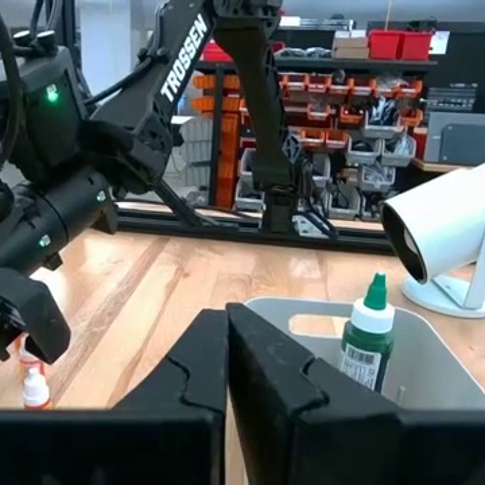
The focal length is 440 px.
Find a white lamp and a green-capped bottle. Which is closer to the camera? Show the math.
White lamp: pixel (454, 220), depth ≈ 46.7 cm
Green-capped bottle: pixel (367, 334), depth ≈ 30.0 cm
Compare the depths: 30.0 < 46.7
Closer: green-capped bottle
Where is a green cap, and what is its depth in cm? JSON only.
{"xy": [376, 294], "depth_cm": 29.9}
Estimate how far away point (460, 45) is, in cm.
361.7
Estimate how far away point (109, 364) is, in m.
0.399
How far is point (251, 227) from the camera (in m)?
0.745
